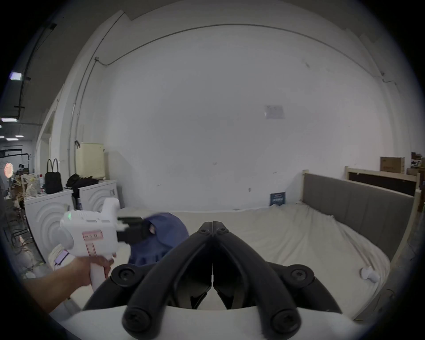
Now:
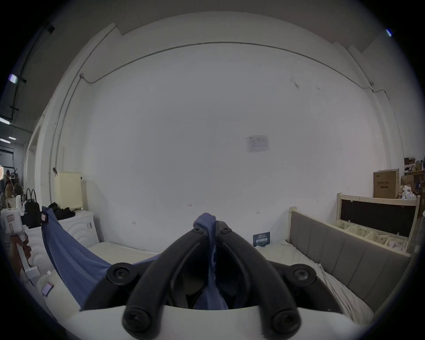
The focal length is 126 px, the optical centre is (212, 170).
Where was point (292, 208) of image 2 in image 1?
[304, 170]
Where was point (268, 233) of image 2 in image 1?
[284, 193]
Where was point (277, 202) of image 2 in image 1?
[291, 164]
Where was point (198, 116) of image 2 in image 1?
[221, 87]
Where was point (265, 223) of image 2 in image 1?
[280, 184]
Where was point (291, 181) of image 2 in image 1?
[303, 147]
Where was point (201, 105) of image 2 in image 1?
[223, 78]
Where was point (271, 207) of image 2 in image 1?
[286, 168]
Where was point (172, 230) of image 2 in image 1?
[197, 189]
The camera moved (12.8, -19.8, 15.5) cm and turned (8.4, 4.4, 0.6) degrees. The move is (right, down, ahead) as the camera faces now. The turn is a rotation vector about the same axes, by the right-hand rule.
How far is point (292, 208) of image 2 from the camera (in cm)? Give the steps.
In image 1: (304, 170)
Lens distortion: too large to triangulate
Depth by eye: about 100.1 cm
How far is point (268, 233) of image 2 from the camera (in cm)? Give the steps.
In image 1: (284, 193)
Lens distortion: too large to triangulate
Depth by eye: about 105.8 cm
